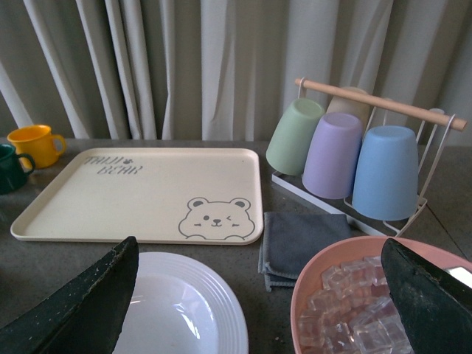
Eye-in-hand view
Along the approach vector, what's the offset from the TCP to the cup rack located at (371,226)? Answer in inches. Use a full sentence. The approach-axis offset between the TCP and the cup rack located at (371,226) is 10.3 in.
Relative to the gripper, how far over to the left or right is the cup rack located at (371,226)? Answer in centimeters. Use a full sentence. The lateral move that lines the hand up with the cup rack located at (371,226) is 18.9 cm right.
